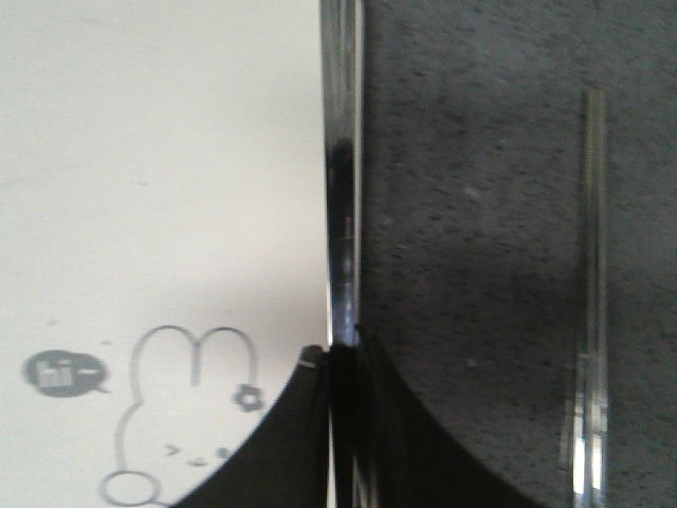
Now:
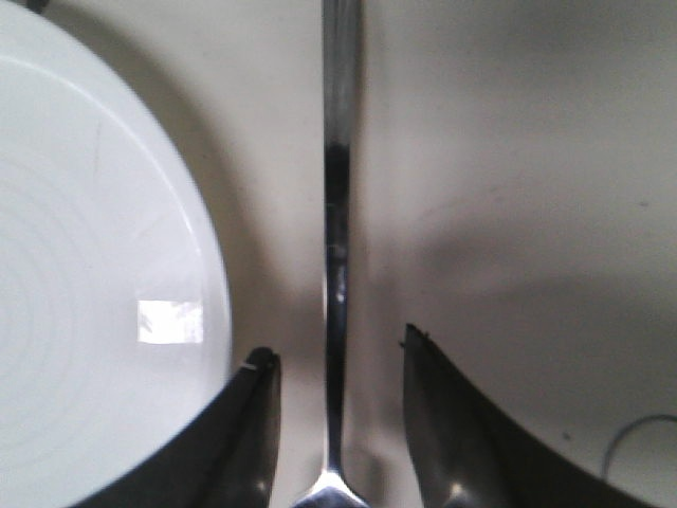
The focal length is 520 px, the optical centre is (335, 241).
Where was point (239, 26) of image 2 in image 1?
out of view
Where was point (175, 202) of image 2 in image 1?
out of view
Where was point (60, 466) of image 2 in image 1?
out of view
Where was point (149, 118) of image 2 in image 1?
out of view
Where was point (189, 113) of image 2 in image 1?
out of view
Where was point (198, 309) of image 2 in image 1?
out of view
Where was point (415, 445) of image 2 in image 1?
on the gripper
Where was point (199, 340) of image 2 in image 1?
out of view
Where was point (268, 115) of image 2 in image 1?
out of view
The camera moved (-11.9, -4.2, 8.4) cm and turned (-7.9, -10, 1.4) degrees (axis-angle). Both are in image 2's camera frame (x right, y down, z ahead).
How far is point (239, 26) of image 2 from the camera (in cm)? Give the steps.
Same point in image 1: out of view, so can't triangulate
Estimated depth ≈ 14.1 cm
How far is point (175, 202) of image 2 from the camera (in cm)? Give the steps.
Same point in image 1: out of view, so can't triangulate
Estimated depth ≈ 13.8 cm
